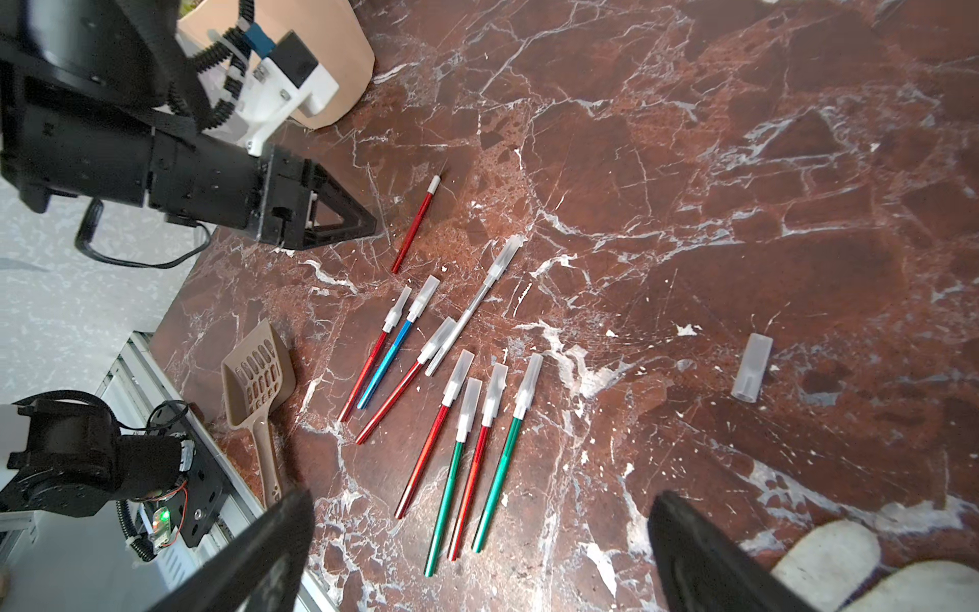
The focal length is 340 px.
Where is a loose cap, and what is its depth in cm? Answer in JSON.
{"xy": [751, 373], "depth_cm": 21.5}
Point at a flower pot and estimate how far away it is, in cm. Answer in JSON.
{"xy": [348, 61], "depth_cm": 47.9}
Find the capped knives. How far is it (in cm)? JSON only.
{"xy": [503, 468], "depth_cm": 26.1}
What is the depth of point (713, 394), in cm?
22.6
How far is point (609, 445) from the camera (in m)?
0.242
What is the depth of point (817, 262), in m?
0.224
